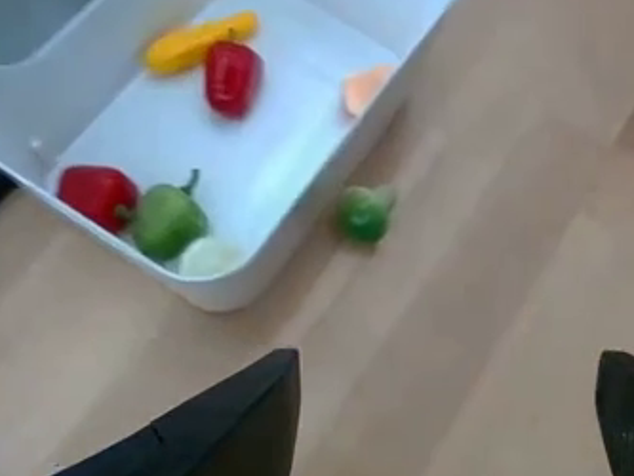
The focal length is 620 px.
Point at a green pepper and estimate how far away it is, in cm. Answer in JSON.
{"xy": [366, 202], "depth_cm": 30.4}
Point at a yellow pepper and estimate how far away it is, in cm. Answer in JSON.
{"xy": [176, 52], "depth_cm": 31.8}
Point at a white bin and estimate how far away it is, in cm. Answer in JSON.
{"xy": [61, 109], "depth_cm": 29.3}
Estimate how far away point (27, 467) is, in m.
0.27
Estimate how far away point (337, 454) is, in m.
0.29
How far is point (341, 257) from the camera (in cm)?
31.6
